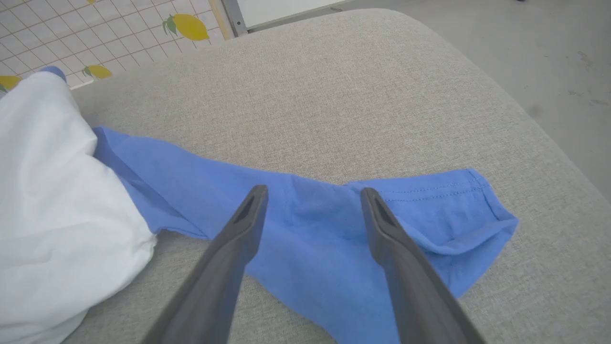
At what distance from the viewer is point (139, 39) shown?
0.69 metres

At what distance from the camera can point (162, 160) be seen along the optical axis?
0.612ft

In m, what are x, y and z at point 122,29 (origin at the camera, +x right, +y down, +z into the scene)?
(-0.532, -0.409, 0.654)

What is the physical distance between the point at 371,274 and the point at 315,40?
27.9 centimetres

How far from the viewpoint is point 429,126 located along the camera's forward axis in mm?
208

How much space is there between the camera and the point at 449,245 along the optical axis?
143 mm

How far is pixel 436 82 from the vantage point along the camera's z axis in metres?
0.24

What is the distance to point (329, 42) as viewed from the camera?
0.29 meters

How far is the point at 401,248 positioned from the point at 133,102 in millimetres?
311

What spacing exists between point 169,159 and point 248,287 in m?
0.12

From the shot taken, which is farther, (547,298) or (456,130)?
(456,130)

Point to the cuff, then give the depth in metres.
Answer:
(477, 200), 0.163 metres

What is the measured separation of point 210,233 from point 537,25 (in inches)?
52.05

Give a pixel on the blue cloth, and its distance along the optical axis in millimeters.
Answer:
(310, 224), 161 millimeters

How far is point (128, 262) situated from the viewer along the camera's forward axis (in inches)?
5.71

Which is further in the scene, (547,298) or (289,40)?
(289,40)

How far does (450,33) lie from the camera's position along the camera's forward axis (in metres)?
0.89

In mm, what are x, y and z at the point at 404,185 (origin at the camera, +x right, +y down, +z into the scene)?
(72, 10, 174)

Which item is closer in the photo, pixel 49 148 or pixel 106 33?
pixel 49 148
